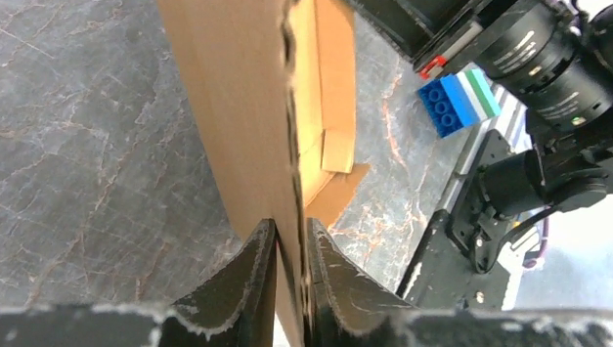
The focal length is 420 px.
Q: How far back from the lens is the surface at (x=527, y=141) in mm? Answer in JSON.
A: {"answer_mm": 602}
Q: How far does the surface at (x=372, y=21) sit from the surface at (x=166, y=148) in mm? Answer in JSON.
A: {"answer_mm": 171}
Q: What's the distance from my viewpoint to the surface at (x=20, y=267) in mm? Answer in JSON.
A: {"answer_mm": 225}
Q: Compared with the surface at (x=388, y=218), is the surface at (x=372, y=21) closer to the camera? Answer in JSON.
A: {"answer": true}
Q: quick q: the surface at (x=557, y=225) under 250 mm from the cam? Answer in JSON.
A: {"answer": false}
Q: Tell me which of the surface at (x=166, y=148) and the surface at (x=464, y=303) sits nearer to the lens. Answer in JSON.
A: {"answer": "surface at (x=166, y=148)"}
